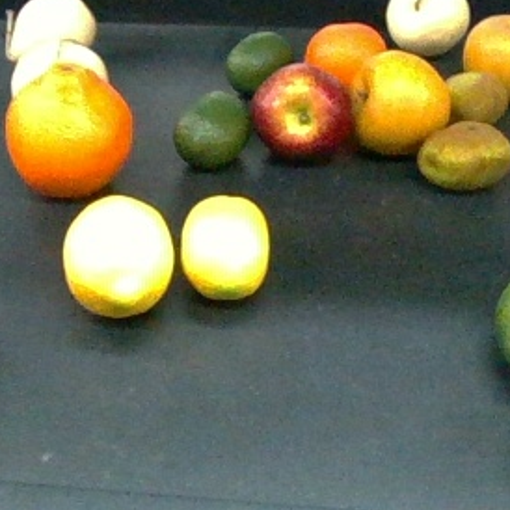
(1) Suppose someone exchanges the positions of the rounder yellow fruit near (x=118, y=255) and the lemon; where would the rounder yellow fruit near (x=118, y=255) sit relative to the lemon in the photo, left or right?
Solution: right
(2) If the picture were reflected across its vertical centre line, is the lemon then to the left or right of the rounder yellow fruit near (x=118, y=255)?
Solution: left
